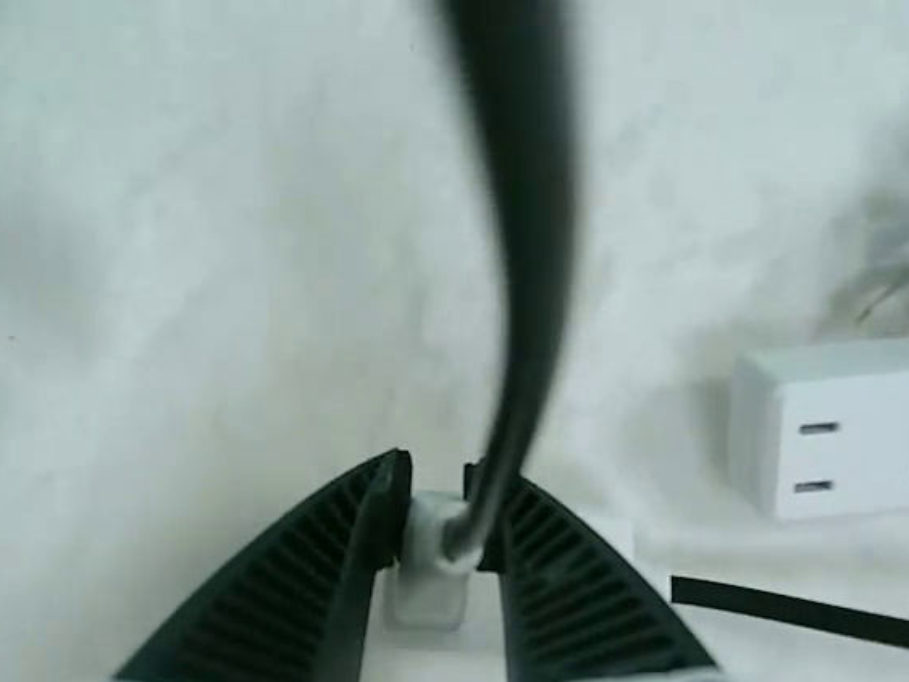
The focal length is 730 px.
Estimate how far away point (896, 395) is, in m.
0.131
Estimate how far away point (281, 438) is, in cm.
16.9
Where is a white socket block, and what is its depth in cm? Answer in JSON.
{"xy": [841, 427], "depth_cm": 13.1}
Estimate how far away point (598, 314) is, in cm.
17.1
